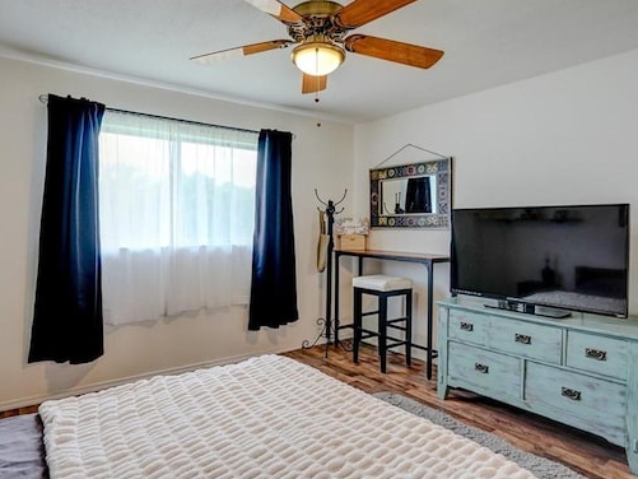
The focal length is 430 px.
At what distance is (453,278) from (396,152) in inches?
62.9

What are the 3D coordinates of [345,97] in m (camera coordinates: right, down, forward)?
(0.23, -1.26, 3.85)

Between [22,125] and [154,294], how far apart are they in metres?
1.54

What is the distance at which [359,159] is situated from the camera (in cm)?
486

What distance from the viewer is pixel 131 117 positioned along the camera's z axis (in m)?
3.34

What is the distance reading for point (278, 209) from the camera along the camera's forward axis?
4.06 meters

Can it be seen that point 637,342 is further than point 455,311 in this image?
No

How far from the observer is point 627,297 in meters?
2.48

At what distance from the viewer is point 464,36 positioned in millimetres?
2609

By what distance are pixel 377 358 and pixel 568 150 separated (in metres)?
2.42

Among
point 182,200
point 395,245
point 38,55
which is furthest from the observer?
point 395,245

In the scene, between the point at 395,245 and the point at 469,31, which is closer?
the point at 469,31

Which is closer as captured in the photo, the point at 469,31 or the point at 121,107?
the point at 469,31

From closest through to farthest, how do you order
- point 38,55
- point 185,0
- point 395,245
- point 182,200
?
point 185,0 → point 38,55 → point 182,200 → point 395,245

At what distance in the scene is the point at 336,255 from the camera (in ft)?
14.7

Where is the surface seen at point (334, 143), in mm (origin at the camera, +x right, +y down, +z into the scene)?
(161, -1052, 4726)

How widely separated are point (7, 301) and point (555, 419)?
3.67 metres

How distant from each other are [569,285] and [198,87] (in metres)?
3.12

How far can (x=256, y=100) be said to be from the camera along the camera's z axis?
155 inches

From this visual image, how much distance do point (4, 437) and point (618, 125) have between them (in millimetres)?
3673

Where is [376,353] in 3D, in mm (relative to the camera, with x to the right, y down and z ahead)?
(582, 1170, 4387)

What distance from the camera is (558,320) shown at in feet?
8.84

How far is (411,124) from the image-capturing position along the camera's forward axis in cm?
429
